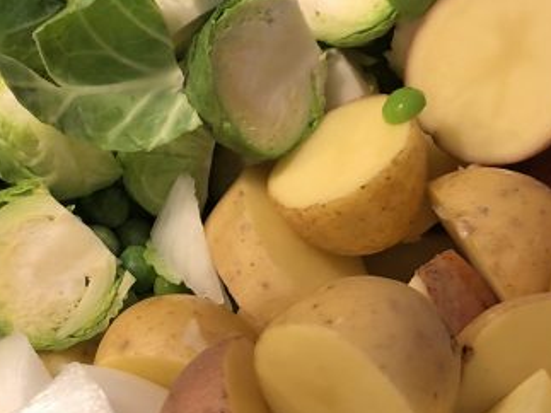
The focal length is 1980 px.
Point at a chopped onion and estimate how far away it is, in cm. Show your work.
Pixel: (185, 243)
Edges: (174, 180), (200, 297)
Span in pixels = √((200 - 174)² + (297 - 180)²) = 120 px
True span ≈ 2.3 cm
Depth = focal length × true span / span in pixels = 1980 × 2.3 / 120 = 38.0 cm
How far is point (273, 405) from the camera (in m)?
0.332
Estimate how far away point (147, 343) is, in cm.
35.2
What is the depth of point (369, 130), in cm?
35.1
